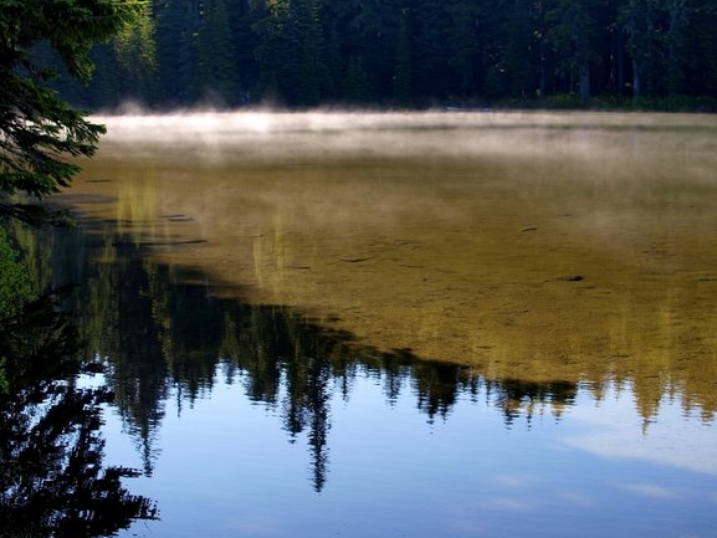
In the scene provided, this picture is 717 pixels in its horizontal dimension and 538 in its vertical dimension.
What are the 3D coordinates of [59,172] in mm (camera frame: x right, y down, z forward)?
(-3076, -996, 13275)

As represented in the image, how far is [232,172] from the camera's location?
3638 centimetres

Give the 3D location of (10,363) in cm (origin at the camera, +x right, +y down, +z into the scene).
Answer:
(-321, 87, 1194)

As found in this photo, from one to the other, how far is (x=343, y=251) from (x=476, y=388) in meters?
8.61

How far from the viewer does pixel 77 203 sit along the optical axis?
29104mm

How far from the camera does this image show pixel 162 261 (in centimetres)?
1960

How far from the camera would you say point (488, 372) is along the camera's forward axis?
40.2 ft

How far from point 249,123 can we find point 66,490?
6706 centimetres

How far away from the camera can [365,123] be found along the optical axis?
7246cm

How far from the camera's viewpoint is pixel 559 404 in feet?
36.5

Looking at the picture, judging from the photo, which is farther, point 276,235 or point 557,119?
point 557,119

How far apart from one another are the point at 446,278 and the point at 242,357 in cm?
469

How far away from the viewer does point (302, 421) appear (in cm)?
1085

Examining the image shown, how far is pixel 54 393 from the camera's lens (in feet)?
37.4

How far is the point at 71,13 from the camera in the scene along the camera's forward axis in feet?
40.9

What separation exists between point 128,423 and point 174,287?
21.6 feet

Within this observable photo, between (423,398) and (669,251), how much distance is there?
30.5 ft

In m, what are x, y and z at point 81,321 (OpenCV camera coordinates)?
(-3.19, 0.60, 14.88)

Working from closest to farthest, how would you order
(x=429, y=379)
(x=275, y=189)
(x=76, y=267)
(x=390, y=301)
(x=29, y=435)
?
(x=29, y=435) → (x=429, y=379) → (x=390, y=301) → (x=76, y=267) → (x=275, y=189)

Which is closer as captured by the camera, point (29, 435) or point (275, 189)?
point (29, 435)

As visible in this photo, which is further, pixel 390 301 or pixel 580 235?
pixel 580 235

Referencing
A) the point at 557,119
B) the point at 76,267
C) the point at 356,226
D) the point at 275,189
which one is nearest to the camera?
the point at 76,267

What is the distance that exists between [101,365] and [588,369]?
15.7ft
